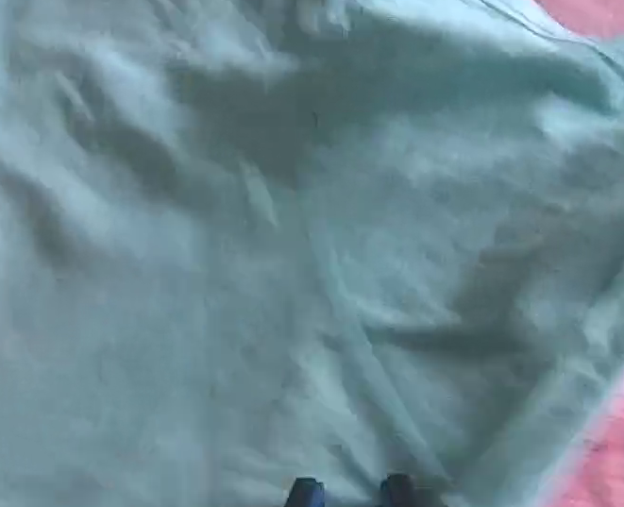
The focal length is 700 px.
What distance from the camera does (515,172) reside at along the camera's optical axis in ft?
0.628

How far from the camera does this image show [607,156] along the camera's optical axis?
182 mm

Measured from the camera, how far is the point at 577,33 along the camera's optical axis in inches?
9.31

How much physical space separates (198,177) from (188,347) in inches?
2.64

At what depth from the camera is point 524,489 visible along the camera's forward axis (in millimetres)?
147

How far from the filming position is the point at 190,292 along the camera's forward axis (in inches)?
8.26

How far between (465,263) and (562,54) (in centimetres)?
7.4

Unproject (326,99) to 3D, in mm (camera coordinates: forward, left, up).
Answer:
(236, -4, 52)

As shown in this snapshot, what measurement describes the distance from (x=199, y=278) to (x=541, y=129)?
0.111m

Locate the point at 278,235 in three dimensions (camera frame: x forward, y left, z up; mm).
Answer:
(211, 10, 5)

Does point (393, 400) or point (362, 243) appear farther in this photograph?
point (362, 243)

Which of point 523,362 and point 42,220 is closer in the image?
point 523,362

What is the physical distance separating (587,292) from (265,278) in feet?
0.296

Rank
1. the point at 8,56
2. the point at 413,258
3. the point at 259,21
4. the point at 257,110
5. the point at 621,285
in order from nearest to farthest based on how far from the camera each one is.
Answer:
the point at 621,285 → the point at 413,258 → the point at 257,110 → the point at 259,21 → the point at 8,56

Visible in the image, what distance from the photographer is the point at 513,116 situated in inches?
7.88

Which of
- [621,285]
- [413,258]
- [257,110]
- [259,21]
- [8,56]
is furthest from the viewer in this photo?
[8,56]

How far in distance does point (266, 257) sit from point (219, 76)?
98 millimetres

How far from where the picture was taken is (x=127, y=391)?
7.73 inches

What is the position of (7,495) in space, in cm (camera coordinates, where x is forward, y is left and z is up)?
(18.7, 9.2, -7.0)

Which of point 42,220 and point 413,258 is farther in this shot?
point 42,220

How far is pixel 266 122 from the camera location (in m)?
0.243

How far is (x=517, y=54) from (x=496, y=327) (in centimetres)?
8.5

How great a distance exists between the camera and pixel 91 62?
1.013ft
